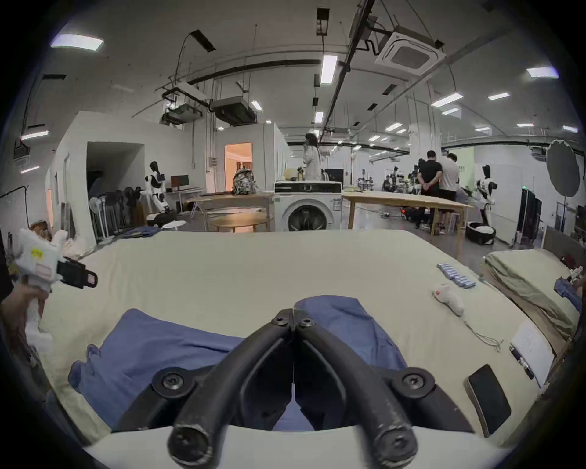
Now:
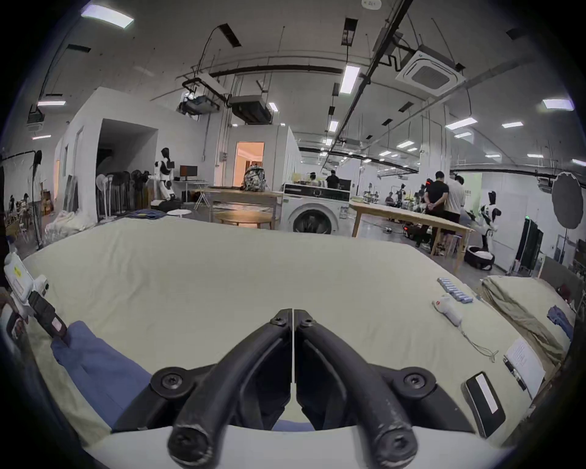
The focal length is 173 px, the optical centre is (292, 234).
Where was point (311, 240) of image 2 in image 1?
[304, 237]
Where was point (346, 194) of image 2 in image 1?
[338, 186]
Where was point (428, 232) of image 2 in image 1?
[426, 212]
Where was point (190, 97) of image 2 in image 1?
[172, 107]
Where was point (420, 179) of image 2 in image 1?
[412, 160]
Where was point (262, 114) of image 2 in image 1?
[245, 114]
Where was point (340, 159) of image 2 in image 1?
[330, 149]
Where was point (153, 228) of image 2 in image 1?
[149, 246]
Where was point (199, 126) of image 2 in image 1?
[184, 135]
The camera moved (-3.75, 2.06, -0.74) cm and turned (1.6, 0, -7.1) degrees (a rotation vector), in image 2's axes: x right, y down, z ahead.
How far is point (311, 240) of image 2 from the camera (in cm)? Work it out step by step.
Same point in image 1: (304, 237)
Lens distortion: small
With the camera's turn undone = (304, 237) rotated by (-1.6, 0, 7.1) degrees = (303, 243)
Parallax in x = 303 − 311 = -8 px, too small to triangulate
Depth by eye ≈ 92.6 cm
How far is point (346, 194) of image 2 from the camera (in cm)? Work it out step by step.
Same point in image 1: (338, 186)
Lens distortion: small
With the camera's turn undone = (338, 186) rotated by (-1.6, 0, 7.1) degrees = (343, 197)
Parallax in x = 343 − 346 = -3 px, too small to triangulate
Depth by eye ≈ 144.6 cm
